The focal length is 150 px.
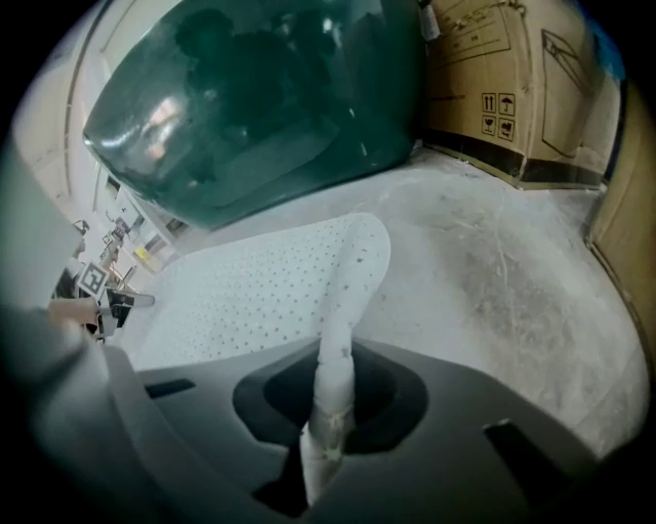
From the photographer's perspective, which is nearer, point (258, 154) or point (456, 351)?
point (456, 351)

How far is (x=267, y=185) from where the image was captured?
0.337 meters

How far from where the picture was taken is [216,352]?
142mm

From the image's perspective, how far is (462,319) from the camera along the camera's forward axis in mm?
99

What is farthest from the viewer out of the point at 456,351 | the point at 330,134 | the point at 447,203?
the point at 330,134

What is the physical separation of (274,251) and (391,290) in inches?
6.48

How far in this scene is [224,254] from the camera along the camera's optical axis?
29.2 cm

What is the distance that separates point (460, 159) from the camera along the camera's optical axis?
1.045 feet

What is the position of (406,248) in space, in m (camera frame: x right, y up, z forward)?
(0.085, 0.015, 0.169)

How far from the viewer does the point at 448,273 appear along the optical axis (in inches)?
5.18

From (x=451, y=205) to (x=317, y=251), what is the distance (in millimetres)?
219

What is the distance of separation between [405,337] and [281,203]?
41.1cm

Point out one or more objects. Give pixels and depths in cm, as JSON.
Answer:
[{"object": "mat", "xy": [247, 292], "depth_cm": 19.3}]

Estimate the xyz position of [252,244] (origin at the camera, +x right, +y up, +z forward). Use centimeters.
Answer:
(-15.3, 3.3, 27.8)

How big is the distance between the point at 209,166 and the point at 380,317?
449 millimetres

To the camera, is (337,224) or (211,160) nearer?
(337,224)

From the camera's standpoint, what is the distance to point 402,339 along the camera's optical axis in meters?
0.107

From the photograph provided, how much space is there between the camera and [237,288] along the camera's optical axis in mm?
206
